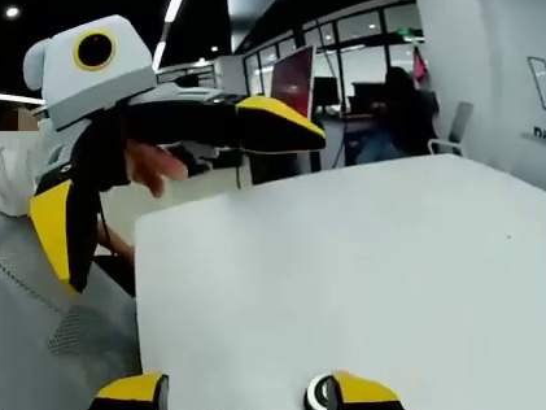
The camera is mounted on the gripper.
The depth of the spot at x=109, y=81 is 14 cm.
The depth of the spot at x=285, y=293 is 30 cm.
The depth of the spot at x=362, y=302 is 27 cm.
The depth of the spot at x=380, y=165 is 78 cm.
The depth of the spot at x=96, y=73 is 13 cm.
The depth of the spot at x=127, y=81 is 14 cm.
